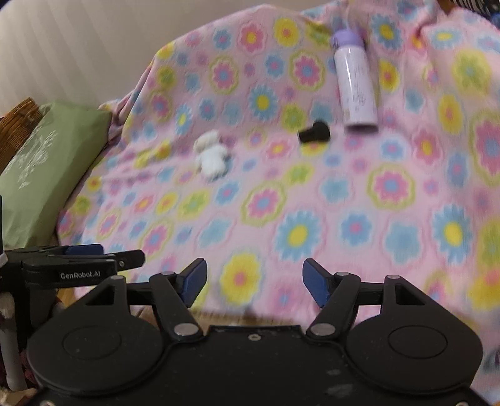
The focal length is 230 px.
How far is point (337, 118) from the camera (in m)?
0.392
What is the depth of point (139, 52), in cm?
44.1
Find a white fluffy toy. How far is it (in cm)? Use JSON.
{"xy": [209, 148], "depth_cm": 43.9}
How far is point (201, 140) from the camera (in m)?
0.437
